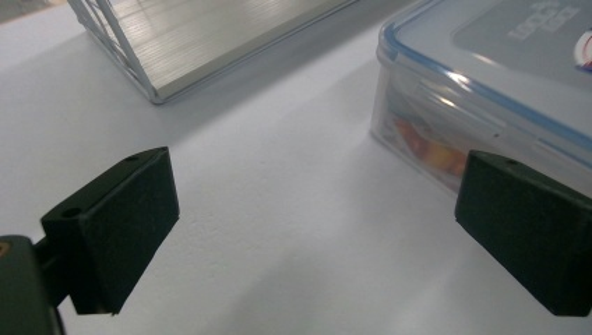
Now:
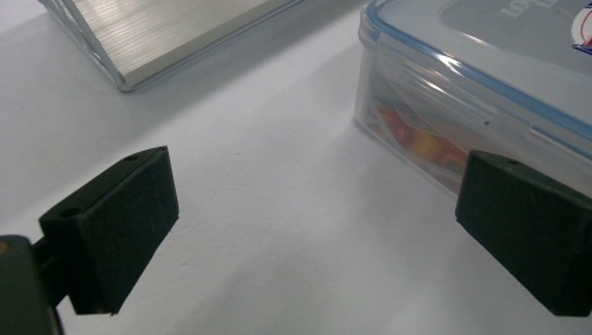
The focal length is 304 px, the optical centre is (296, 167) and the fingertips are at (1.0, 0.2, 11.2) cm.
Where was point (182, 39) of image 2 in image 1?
[210, 56]
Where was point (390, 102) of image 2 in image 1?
[405, 116]
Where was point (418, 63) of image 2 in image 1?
[431, 80]
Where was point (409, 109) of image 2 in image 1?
[424, 122]
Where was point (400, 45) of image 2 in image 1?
[415, 64]
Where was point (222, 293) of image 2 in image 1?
[248, 291]
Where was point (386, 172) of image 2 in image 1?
[400, 181]
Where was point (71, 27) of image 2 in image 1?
[110, 44]
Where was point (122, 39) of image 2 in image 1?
[154, 56]
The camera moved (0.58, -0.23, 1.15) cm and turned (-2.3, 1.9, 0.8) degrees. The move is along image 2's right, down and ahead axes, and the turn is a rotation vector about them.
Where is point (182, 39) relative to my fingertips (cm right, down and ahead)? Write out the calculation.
In image 1: (210, 56)
Lens distortion: small
Without the rotation = (210, 56) rotated by (2.3, -1.9, -0.8) degrees = (196, 42)
Shift in x = 196 - 182 = 14 px
Pixels from centre = 196 - 296 = -100 px
Depth = (focal length * move right - pixels from centre * move ahead) / shift = (304 * 0.58 - (-100) * 1.15) / 14 = (176.32 - (-115)) / 14 = 291.32 / 14 = 20.8 cm
Right of the camera = (x - centre x) * depth / focal length = (182 - 296) * 20.8 / 304 = -7.8 cm
Down from the camera = (y - centre y) * depth / focal length = (39 - 167) * 20.8 / 304 = -8.8 cm
From the fingertips = (right, down, depth) - fingertips = (-7.8, -8.8, 20.8) - (1.0, 0.2, 11.2) = (-8.8, -9.0, 9.6) cm
If I closed now, would that point be between the fingertips? no
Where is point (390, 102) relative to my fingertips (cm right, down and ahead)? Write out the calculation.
In image 1: (405, 116)
Lens distortion: small
Without the rotation = (405, 116) rotated by (2.3, -1.9, -0.8) degrees = (394, 103)
Shift in x = 394 - 390 = 4 px, too small to triangulate
Depth by eye ~ 15.5 cm
Right of the camera = (x - centre x) * depth / focal length = (390 - 296) * 15.5 / 304 = 4.8 cm
Down from the camera = (y - centre y) * depth / focal length = (102 - 167) * 15.5 / 304 = -3.3 cm
From the fingertips = (right, down, depth) - fingertips = (4.8, -3.3, 15.5) - (1.0, 0.2, 11.2) = (3.8, -3.5, 4.3) cm
If I closed now, would that point be between the fingertips? no
